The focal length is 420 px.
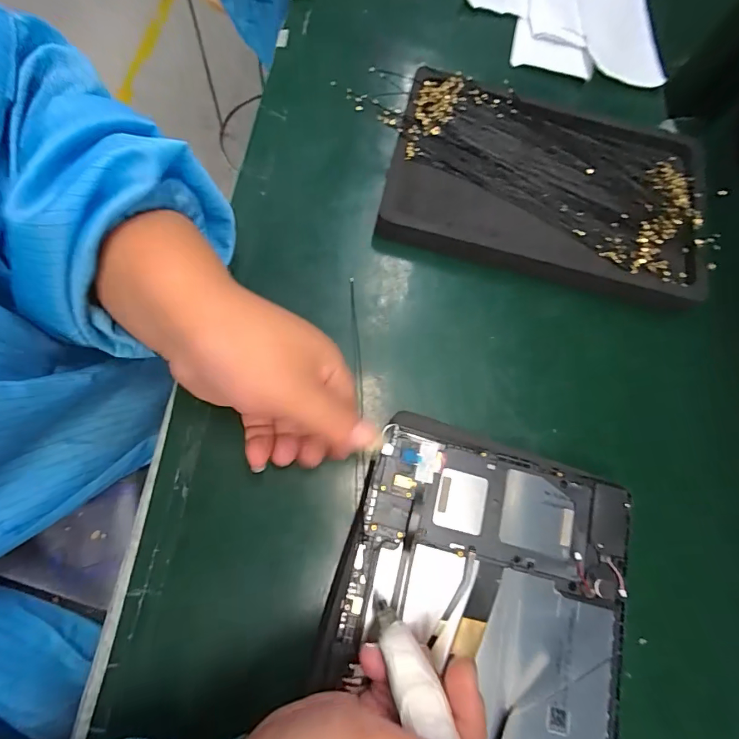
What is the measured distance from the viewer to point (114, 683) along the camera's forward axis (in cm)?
22.3

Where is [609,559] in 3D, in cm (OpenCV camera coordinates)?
(13.3, 10.6, 23.5)

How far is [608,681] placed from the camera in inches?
8.65

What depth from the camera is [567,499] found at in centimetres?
24.6

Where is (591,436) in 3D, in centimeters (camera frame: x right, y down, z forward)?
(14.7, 4.4, 28.0)

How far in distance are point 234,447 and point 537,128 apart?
12.95 inches

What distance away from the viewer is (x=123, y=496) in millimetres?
262

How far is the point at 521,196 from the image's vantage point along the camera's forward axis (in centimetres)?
32.2

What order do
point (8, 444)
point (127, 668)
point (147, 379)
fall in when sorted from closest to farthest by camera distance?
point (8, 444)
point (127, 668)
point (147, 379)

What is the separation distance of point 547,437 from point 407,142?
237 millimetres

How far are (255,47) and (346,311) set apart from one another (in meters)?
0.744

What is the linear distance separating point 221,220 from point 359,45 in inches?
9.65

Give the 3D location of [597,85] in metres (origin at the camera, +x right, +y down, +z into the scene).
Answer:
(0.203, -0.251, 0.376)

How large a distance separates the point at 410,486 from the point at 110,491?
0.179m

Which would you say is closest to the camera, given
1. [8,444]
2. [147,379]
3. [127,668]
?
[8,444]

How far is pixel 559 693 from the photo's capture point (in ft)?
0.711

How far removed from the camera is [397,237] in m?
0.304

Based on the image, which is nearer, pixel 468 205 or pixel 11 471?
pixel 11 471

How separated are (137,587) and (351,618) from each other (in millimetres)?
121

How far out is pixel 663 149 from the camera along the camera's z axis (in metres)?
0.337

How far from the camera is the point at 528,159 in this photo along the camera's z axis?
12.91 inches

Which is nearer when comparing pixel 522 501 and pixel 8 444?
pixel 8 444

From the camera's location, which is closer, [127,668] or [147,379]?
[127,668]
